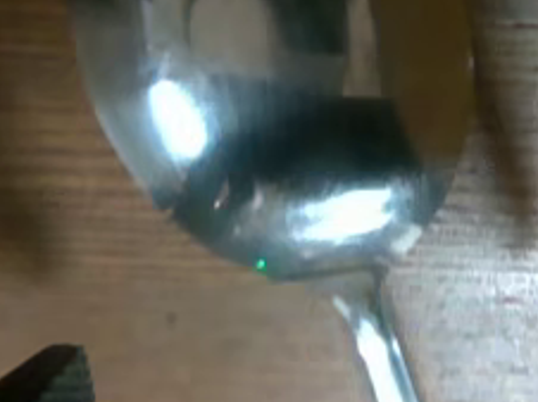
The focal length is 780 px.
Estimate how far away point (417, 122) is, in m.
0.085
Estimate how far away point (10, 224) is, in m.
0.107
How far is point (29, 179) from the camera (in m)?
0.104
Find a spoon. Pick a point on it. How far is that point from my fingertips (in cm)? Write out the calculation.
Where the fingertips would meet: at (334, 385), depth ≈ 9.5 cm
Spoon: at (272, 24), depth ≈ 8.0 cm
Ahead = object depth − fingertip depth = 8.0 − 9.5 = -1.5 cm
Right of the fingertips ≈ -0.6 cm
Down from the fingertips ≈ -4.3 cm
Distance = √(ahead² + right² + down²) = √((-1.5)² + (-0.6)² + (-4.3)²) = 4.6 cm
